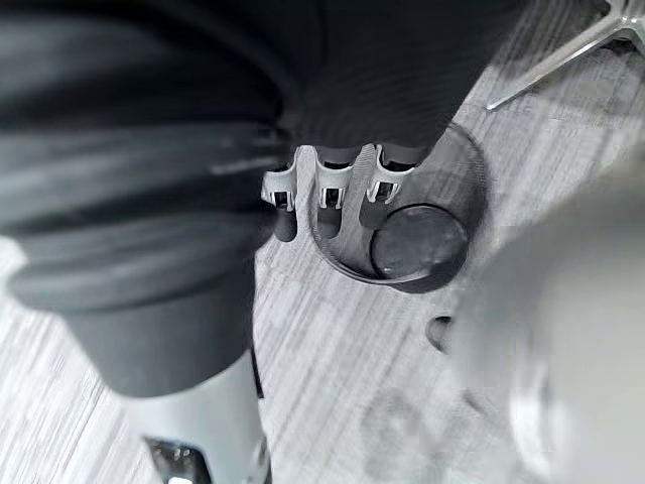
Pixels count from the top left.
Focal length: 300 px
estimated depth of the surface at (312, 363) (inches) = 24
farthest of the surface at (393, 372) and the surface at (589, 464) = surface at (393, 372)
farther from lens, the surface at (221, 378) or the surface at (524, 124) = surface at (524, 124)
